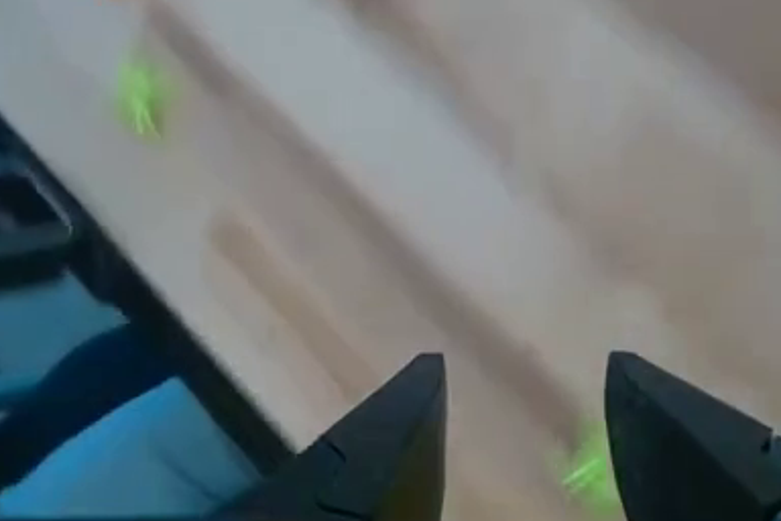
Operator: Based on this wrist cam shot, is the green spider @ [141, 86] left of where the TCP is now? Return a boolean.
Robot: true
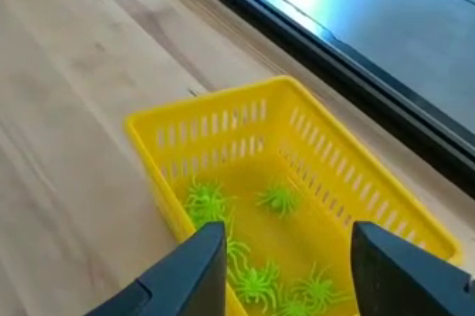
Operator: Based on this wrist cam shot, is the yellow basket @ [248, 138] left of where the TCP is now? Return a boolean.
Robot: true
